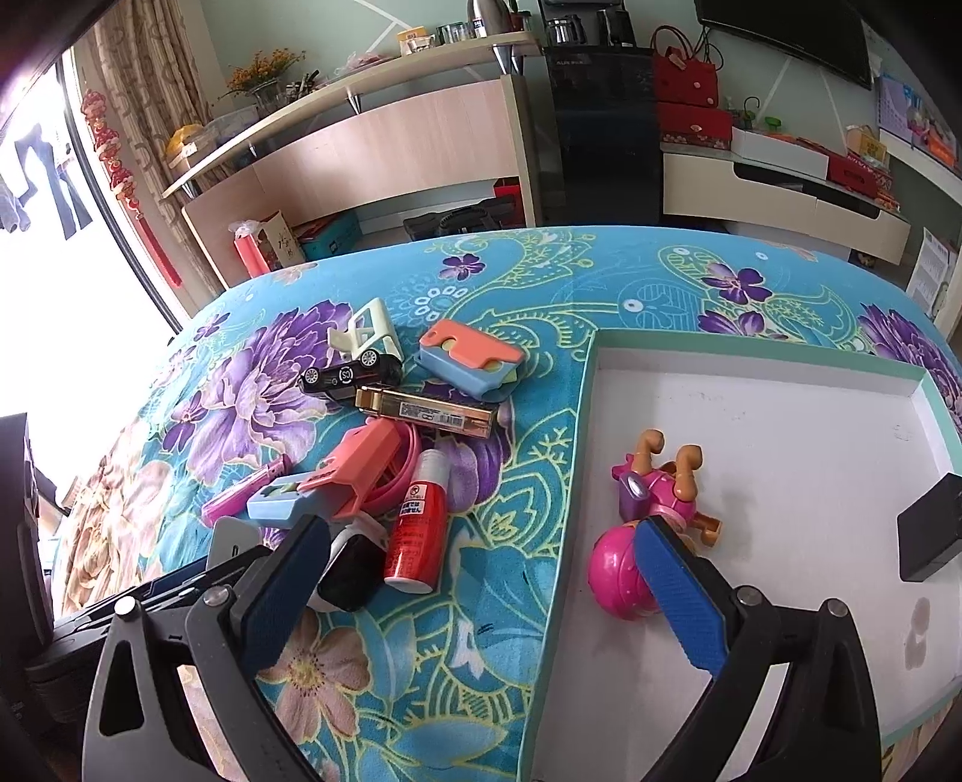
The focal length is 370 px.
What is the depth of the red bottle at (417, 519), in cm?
17.8
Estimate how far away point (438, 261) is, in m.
0.342
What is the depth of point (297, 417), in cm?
25.3
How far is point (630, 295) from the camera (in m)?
0.259
